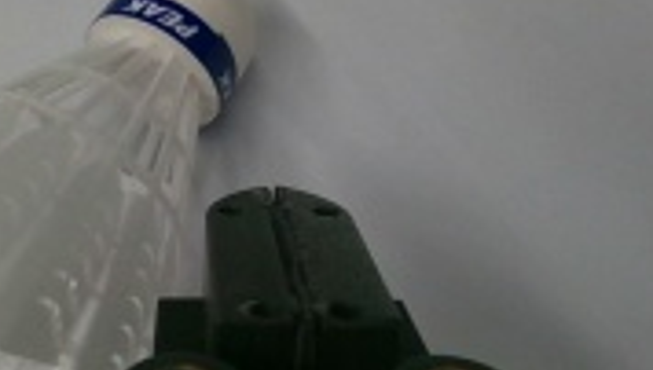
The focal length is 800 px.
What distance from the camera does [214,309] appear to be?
8.1cm

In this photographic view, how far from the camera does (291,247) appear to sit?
91 millimetres

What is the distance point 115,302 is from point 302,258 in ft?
0.154

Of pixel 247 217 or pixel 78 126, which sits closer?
pixel 247 217

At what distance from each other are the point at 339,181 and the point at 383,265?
0.017 meters

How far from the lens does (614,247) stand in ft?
0.411

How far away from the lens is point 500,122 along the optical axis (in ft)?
0.444

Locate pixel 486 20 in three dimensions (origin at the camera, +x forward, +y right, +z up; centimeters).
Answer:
(14.2, 2.6, 2.8)

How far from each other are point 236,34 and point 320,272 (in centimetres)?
5.8

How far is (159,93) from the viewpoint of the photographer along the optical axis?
0.134m

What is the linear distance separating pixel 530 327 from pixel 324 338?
0.053 metres

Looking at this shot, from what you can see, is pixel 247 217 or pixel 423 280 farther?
pixel 423 280

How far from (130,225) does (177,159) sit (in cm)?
1.4

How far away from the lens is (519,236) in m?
0.128

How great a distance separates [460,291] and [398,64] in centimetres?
4.1

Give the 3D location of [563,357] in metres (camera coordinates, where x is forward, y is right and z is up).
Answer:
(0.120, 0.033, -0.025)

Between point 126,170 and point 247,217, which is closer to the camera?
point 247,217

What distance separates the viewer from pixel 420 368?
0.077 m

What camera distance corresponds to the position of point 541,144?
0.133 m

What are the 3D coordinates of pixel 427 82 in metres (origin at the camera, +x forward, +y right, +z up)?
(0.140, 0.016, 0.017)

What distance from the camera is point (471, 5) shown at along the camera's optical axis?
0.144 metres
